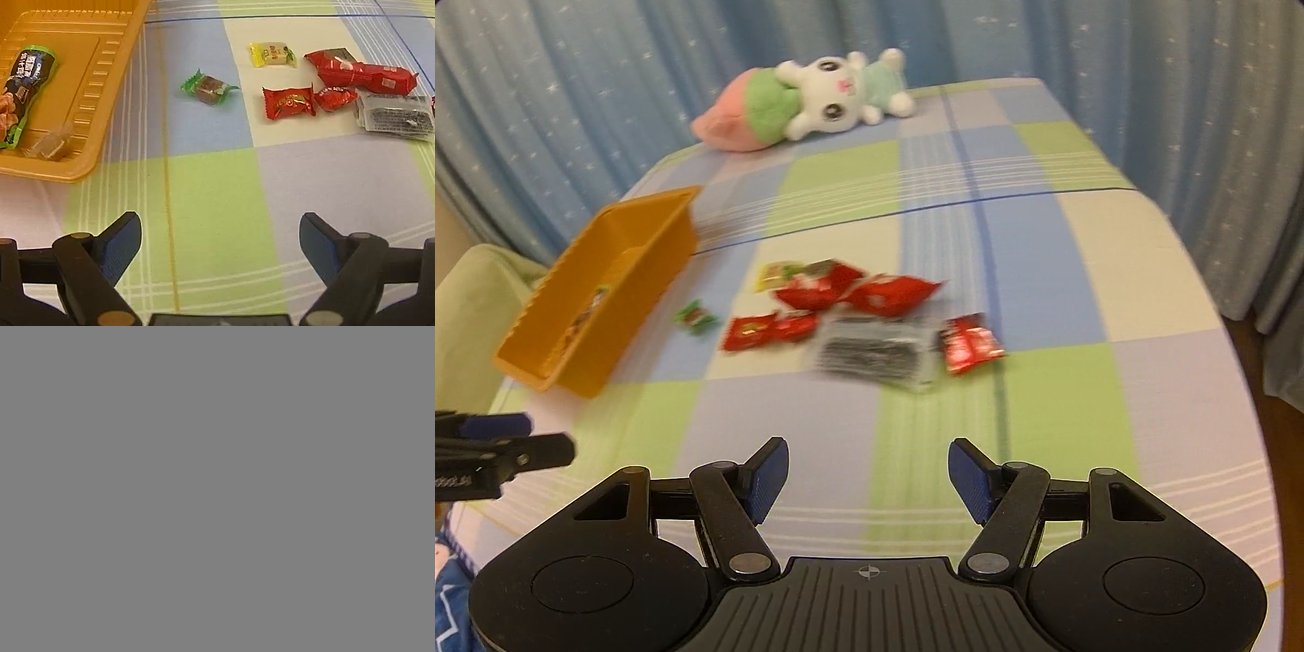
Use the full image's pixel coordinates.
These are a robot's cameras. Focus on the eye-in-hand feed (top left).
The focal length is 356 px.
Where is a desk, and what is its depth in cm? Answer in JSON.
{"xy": [221, 193], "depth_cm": 26.1}
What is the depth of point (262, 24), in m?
0.38
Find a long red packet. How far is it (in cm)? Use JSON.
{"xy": [366, 72], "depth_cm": 31.4}
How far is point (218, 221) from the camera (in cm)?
24.7
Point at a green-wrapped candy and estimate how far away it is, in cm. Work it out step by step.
Position in the image: (209, 86)
Edges: (186, 79), (225, 97)
Span in the image = sqrt((225 - 186)**2 + (97 - 79)**2) = 43 px
True span ~ 3.8 cm
Depth = focal length * true span / span in the image = 356 * 3.8 / 43 = 31.5 cm
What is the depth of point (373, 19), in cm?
41.1
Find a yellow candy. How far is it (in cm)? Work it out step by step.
Position in the image: (273, 55)
Edges: (251, 55), (293, 53)
Span in the image = sqrt((293 - 251)**2 + (55 - 53)**2) = 42 px
True span ~ 4.3 cm
Depth = focal length * true span / span in the image = 356 * 4.3 / 42 = 36.4 cm
